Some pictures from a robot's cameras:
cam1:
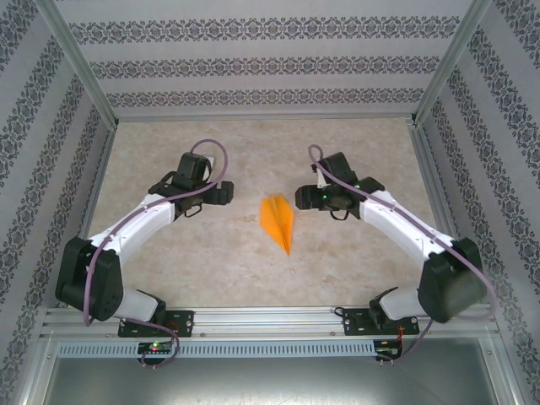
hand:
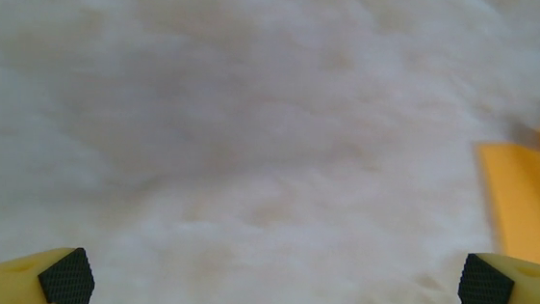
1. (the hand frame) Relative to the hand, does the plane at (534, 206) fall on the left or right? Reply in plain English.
Aligning the TCP with the plane at (534, 206) requires a shift to the right.
